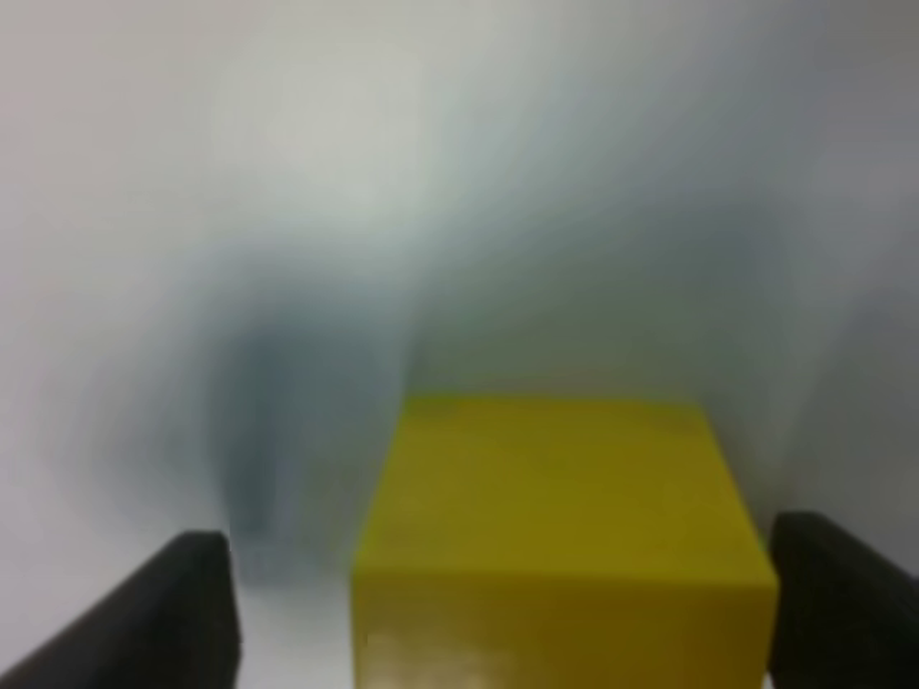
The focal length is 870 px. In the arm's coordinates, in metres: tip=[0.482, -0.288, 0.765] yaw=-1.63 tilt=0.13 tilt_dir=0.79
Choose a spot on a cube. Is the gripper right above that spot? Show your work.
Cube: pixel (553, 544)
Going straight down, the gripper lands at: (480, 563)
Error right in the image ≈ 0.008 m
Error up in the image ≈ 0.015 m
Image right, in the arm's axes = (cos(yaw), sin(yaw)) = (cos(-1.63), sin(-1.63)) = (-0.059, -0.998)
Image up, in the arm's axes = (-sin(yaw), cos(yaw)) = (0.998, -0.059)
Move = error right · image right + error up · image up = 0.008 · (-0.059, -0.998) + 0.015 · (0.998, -0.059) = (0.014, -0.009) m
Goal = tip + move = (0.482, -0.288) + (0.014, -0.009) = (0.496, -0.297) m
Length of the move = √(0.014² + (-0.009)²) = 0.017 m
Lined up (within 0.02 m)? 0.017 < 0.02, so yes
